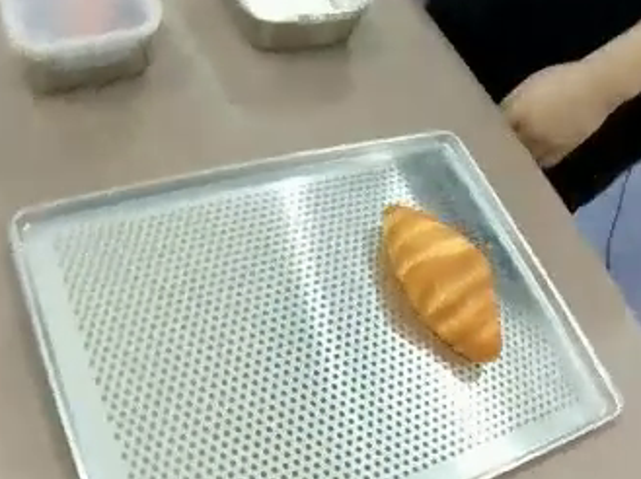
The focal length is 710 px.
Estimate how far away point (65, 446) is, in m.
0.43
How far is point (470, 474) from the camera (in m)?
0.49
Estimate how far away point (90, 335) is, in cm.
46.5
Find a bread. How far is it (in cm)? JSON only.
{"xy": [441, 283], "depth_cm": 51.6}
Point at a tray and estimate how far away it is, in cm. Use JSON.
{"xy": [248, 374], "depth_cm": 48.4}
